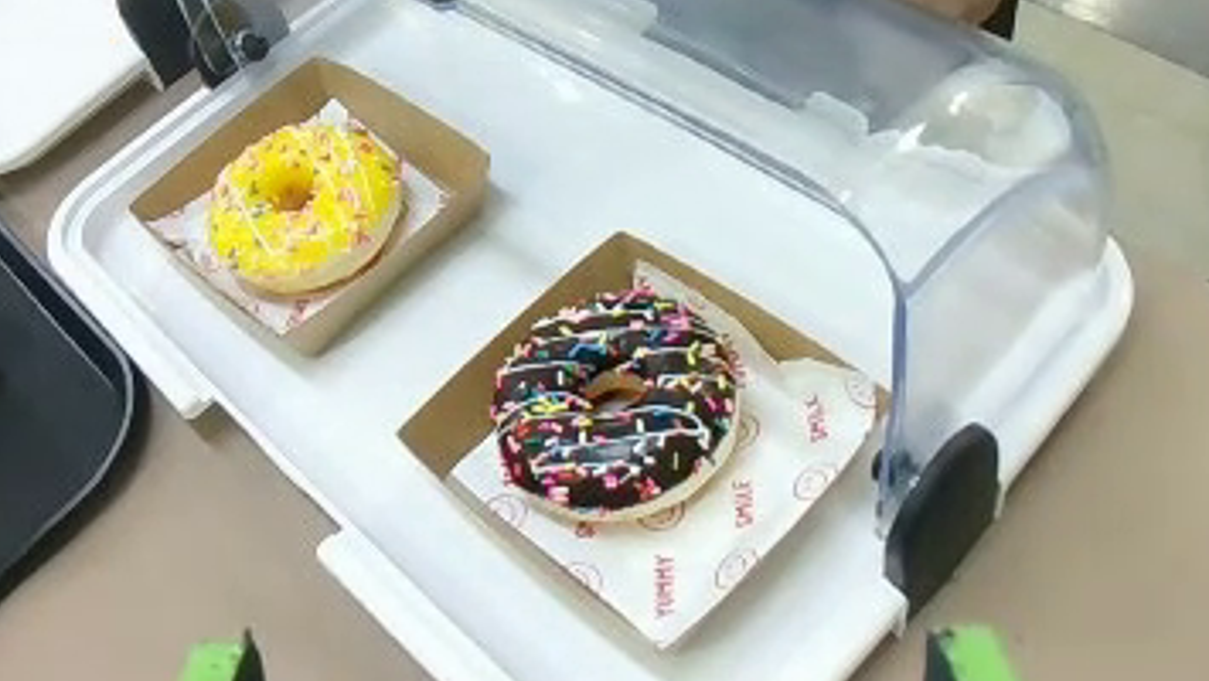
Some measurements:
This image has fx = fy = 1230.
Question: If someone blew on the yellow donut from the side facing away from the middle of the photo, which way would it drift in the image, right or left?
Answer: right

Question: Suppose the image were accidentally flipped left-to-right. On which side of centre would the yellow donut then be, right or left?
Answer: right

